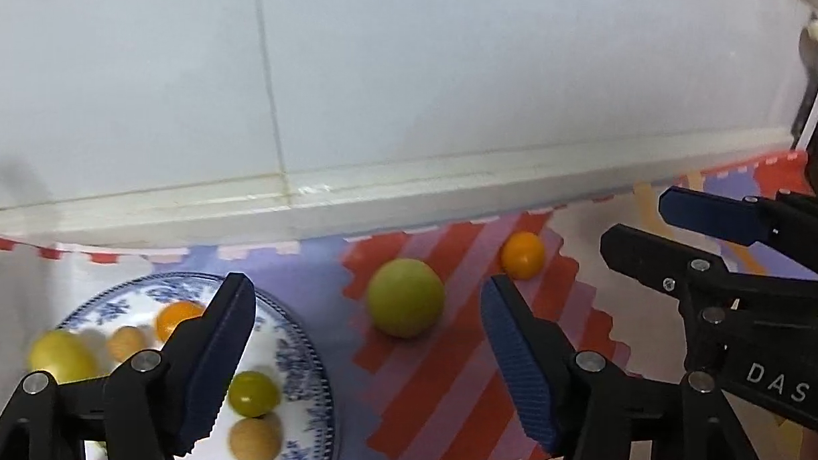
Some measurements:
**Question:** Which is shorter in length in real life, the large green fruit at [405, 307] or the small orange fruit at [522, 254]?
**Answer:** The small orange fruit.

**Question:** Quick one: in the image, is the small orange fruit at [522, 254] right of the blue-and-white plate at [306, 363] or left of it?
**Answer:** Right.

**Question:** In camera-relative terms, what left/right, up/down and forward/back movement carries the small orange fruit at [522, 254] to the position of the large green fruit at [405, 307]? Answer in inches.
**Answer:** 3.4 inches to the left, 0.9 inches down and 1.5 inches back.

**Question:** Vertically in the image, from the blue-and-white plate at [306, 363] to the small orange fruit at [522, 254]: up or down?
**Answer:** Up.

